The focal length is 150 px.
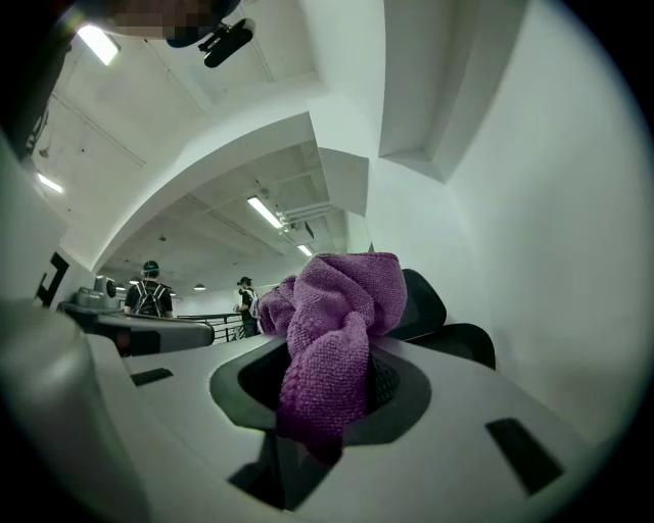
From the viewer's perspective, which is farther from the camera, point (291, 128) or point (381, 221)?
point (291, 128)

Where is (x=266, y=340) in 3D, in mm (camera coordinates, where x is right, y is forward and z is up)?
(-35, 82, -50)

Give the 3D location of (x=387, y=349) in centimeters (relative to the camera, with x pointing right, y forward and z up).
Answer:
(3.4, 7.2, -5.0)

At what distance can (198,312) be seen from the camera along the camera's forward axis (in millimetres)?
4714

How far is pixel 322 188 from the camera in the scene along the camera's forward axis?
2760 millimetres

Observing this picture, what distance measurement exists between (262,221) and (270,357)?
12.926 ft

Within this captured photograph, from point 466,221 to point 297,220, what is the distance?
313.2 centimetres

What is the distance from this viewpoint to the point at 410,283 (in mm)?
291

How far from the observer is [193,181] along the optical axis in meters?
0.993

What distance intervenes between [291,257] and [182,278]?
4672 millimetres

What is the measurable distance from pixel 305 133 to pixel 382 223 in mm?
870

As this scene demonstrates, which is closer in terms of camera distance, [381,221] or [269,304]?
[269,304]

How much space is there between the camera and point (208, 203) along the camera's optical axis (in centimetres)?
262.6

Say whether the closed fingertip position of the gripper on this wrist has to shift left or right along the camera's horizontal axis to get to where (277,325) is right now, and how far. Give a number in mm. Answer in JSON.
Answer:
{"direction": "left", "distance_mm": 29}

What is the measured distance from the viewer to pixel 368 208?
67.6 cm

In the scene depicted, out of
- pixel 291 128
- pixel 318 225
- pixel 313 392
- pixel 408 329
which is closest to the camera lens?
pixel 313 392

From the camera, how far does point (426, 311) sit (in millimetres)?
253

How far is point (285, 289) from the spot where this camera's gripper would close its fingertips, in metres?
0.039

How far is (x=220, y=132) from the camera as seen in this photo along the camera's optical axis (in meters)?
0.875

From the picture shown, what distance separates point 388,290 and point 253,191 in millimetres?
3032

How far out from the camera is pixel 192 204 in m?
2.497

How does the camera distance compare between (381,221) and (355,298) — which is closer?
(355,298)

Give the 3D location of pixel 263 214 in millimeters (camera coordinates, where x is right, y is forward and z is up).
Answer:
(-1168, 2764, 825)

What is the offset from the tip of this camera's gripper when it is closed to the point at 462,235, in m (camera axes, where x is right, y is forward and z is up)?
(0.367, 0.216, 0.110)

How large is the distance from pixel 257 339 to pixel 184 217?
4.220 m

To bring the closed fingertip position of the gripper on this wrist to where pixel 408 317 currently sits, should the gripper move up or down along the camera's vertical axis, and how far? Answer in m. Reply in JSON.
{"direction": "down", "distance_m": 0.065}

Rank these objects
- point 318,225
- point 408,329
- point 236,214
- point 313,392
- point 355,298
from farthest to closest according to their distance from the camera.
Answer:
point 318,225 → point 236,214 → point 408,329 → point 355,298 → point 313,392
